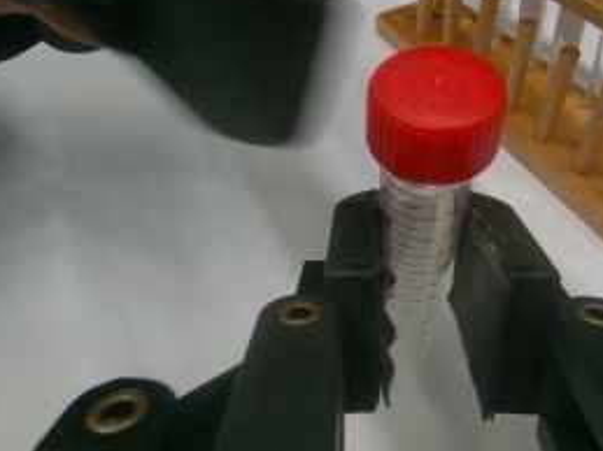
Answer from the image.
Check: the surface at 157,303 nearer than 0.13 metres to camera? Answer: no
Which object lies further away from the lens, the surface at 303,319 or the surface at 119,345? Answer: surface at 119,345
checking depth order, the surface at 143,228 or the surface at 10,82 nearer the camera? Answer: surface at 143,228
